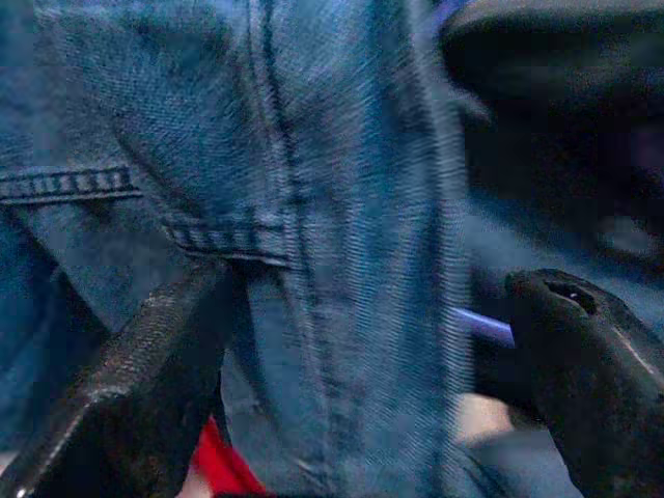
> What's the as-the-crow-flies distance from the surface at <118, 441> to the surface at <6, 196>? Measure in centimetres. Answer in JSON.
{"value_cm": 9.8}
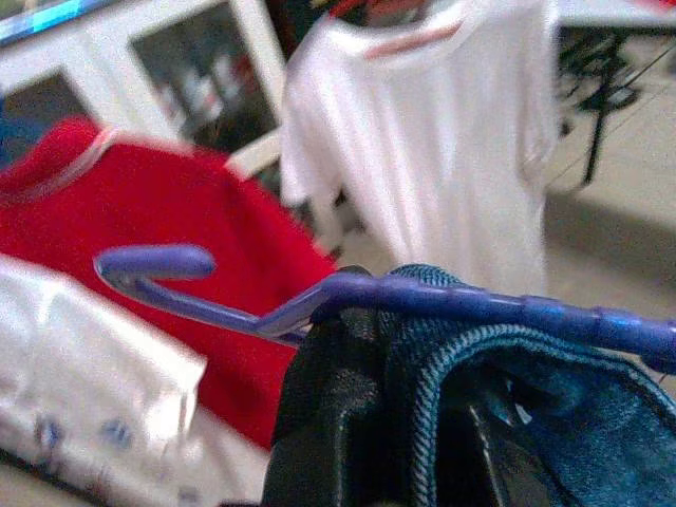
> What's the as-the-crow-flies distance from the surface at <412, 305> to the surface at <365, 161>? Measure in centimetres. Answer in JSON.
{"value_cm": 62.2}
